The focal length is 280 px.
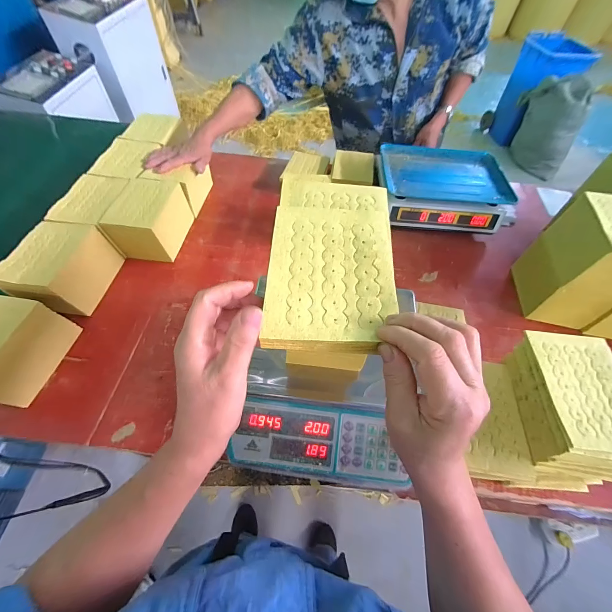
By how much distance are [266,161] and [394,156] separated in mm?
411

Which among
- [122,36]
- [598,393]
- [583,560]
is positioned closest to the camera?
[598,393]

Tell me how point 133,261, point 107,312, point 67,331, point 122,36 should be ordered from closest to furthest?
point 67,331, point 107,312, point 133,261, point 122,36

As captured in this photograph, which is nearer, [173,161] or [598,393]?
[598,393]

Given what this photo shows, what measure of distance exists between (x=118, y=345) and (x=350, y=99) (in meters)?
0.942

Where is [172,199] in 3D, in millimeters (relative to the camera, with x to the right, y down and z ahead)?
(-309, -244, 656)

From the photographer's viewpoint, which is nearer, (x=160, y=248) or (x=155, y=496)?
(x=155, y=496)

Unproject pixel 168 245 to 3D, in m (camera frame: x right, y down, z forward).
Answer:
(-0.323, -0.143, 0.670)

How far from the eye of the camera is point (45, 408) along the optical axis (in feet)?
1.658

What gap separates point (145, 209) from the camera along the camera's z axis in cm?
62.5

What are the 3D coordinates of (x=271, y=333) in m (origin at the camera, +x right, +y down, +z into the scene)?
(-0.027, 0.022, 0.228)

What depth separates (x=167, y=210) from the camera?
64.7 cm

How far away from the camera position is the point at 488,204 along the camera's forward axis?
0.729m

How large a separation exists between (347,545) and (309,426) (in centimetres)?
98.0

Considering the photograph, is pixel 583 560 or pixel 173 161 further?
pixel 583 560

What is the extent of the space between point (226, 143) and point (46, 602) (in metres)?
2.822

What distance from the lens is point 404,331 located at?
0.216m

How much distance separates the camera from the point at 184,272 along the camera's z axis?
2.232 ft

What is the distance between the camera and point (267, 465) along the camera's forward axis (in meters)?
0.435

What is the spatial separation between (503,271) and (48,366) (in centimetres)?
100.1

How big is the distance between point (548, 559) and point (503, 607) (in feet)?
4.463

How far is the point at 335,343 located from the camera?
23.2cm

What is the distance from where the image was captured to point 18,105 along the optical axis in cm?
138.6
